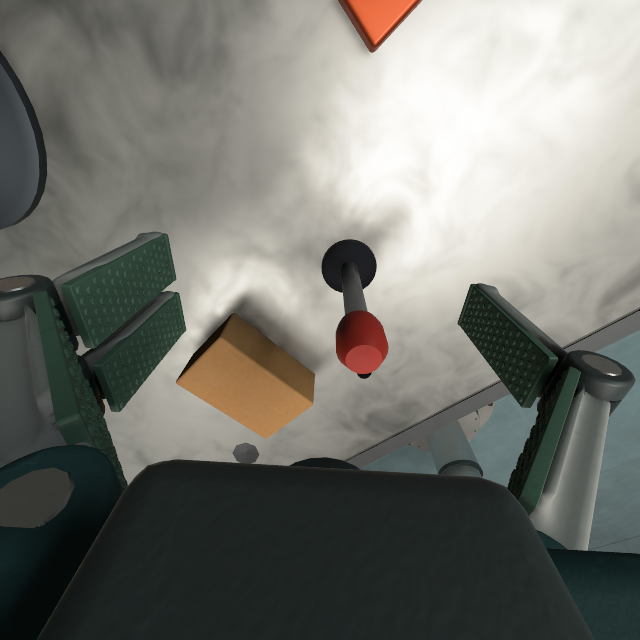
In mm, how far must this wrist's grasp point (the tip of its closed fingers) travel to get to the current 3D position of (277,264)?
130

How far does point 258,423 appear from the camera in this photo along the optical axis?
1.092 ft

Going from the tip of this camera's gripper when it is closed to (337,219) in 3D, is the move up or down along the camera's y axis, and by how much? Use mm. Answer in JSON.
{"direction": "up", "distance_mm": 75}

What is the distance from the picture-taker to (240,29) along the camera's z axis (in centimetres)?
20.7

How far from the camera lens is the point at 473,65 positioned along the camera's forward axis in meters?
0.214

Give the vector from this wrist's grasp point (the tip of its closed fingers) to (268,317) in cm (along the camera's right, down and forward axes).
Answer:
(-5.5, 1.2, 14.7)

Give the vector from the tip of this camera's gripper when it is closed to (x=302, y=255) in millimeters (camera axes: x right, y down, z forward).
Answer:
(-17, -46, 112)

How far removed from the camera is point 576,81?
0.713ft

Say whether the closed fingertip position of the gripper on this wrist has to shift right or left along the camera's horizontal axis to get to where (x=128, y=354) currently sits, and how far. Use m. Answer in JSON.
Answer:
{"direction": "left", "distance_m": 0.085}

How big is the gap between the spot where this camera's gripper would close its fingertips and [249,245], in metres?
0.138

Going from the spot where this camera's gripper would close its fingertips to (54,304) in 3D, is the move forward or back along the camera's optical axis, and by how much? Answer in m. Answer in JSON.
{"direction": "back", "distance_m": 0.079}

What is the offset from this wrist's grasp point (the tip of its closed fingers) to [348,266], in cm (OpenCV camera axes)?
(2.4, -3.3, 9.3)

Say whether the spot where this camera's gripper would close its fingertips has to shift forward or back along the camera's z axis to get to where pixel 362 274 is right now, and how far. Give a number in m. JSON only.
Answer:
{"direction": "forward", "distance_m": 0.110}

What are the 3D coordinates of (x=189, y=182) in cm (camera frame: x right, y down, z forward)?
(-11.0, -11.6, 25.7)

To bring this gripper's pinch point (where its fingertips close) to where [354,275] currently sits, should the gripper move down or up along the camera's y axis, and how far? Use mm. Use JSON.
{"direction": "up", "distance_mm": 22}

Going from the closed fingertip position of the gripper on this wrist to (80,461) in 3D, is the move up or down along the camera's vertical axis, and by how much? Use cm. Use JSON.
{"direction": "down", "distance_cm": 3.7}

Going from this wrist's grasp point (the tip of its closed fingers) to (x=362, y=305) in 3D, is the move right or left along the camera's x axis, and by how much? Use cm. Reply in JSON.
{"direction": "right", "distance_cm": 2.8}

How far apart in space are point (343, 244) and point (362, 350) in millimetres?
139
